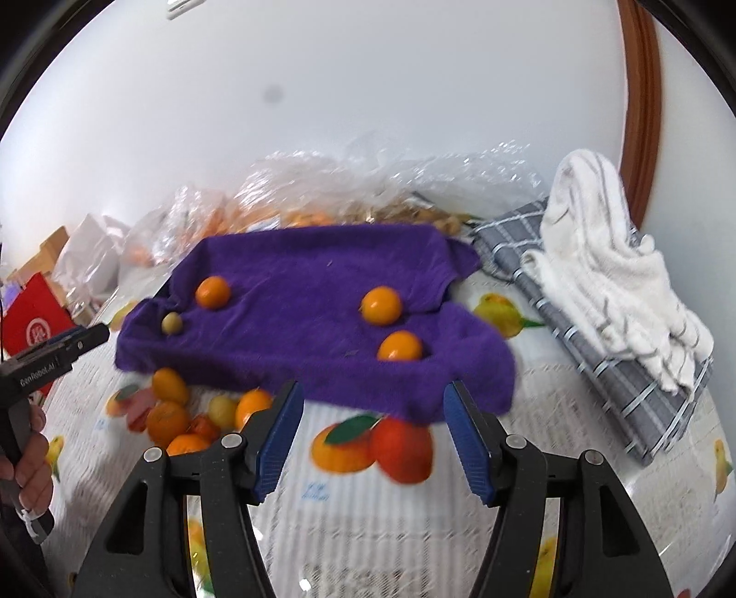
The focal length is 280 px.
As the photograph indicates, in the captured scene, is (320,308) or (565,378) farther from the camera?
(320,308)

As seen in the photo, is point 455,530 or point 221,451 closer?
point 221,451

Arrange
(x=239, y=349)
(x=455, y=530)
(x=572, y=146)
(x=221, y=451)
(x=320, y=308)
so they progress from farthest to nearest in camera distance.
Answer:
(x=572, y=146), (x=320, y=308), (x=239, y=349), (x=455, y=530), (x=221, y=451)

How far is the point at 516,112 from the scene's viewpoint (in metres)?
0.320

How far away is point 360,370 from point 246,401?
83 millimetres

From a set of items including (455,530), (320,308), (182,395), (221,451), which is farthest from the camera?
(320,308)

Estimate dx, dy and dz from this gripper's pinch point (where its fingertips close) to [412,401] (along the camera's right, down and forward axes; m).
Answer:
(0.025, 0.023, 0.055)

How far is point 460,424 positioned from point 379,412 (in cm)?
11.1

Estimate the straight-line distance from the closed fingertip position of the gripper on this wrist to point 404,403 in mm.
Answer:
65

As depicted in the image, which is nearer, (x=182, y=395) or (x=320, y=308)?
(x=182, y=395)

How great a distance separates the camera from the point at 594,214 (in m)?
0.201

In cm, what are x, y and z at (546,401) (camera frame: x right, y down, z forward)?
(13.7, 7.0, 18.6)

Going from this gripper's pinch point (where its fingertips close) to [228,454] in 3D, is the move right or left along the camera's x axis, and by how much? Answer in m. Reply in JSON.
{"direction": "left", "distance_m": 0.042}

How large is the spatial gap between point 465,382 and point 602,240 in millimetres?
186

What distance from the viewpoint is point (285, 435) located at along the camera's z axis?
8.7 centimetres

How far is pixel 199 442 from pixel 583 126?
64.8 cm

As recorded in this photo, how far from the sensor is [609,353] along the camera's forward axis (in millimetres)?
176

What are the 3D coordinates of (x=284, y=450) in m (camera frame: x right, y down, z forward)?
(-0.030, 0.046, 0.083)

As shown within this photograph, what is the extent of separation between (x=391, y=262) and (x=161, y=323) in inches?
11.09

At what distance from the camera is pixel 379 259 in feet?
1.083

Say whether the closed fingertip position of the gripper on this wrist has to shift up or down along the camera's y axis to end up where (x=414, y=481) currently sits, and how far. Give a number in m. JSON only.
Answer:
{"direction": "down", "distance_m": 0.071}

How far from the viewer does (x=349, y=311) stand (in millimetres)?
269

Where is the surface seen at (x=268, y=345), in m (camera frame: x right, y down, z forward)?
(-0.096, 0.029, 0.244)

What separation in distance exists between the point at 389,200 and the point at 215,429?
33.1cm

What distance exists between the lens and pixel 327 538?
130mm

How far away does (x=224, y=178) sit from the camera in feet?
1.380

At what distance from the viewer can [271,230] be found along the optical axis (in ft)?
1.133
